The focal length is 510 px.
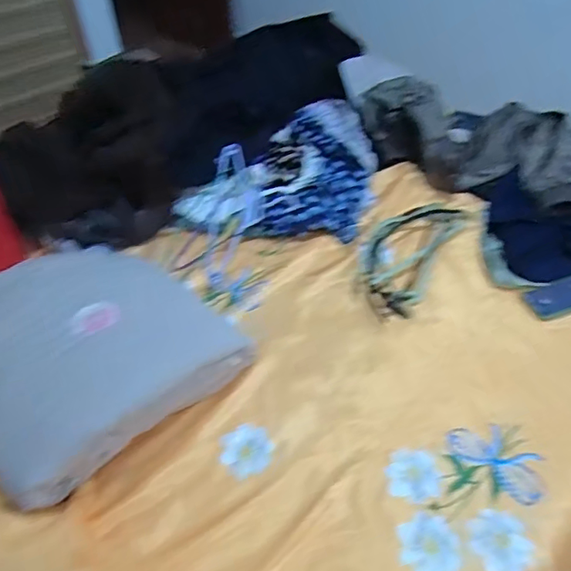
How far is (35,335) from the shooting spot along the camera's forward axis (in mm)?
794

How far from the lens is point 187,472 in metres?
0.812

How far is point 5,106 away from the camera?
7.223ft

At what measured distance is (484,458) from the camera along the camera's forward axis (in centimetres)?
80.0

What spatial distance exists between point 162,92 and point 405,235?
0.728 meters

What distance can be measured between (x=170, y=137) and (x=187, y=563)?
103.6cm

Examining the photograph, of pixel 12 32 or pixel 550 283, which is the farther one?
pixel 12 32

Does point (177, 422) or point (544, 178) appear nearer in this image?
point (177, 422)

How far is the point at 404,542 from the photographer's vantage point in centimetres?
70.5

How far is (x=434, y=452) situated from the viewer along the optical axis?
32.28 inches

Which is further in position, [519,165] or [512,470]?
[519,165]

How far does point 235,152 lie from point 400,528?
0.934 m

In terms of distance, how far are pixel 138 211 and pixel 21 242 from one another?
287 mm

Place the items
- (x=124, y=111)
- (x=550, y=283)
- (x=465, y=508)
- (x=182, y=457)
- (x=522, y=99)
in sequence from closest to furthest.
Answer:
(x=465, y=508), (x=182, y=457), (x=550, y=283), (x=124, y=111), (x=522, y=99)

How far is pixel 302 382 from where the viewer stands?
917 mm

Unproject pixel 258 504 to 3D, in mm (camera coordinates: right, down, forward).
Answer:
(-40, 326, 767)

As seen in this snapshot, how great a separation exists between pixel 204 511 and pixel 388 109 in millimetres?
1111

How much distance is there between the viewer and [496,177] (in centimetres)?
125.7

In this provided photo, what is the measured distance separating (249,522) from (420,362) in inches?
16.31

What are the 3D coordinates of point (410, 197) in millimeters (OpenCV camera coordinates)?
(316, -222, 1296)

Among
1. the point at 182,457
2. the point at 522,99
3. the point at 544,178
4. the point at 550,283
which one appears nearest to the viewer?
the point at 182,457

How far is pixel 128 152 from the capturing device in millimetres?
1221

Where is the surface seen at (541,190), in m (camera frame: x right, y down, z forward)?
(0.577, -0.215, 1.162)
